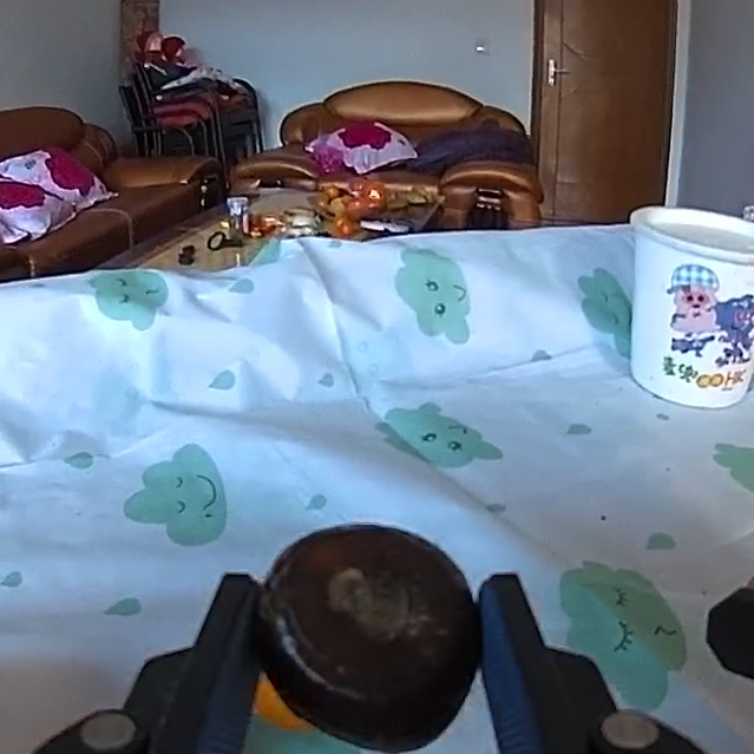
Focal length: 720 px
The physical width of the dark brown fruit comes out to 0.035 m.
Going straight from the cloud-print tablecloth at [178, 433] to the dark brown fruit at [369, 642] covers 0.251 m.
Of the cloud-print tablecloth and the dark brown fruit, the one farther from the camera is the cloud-print tablecloth.
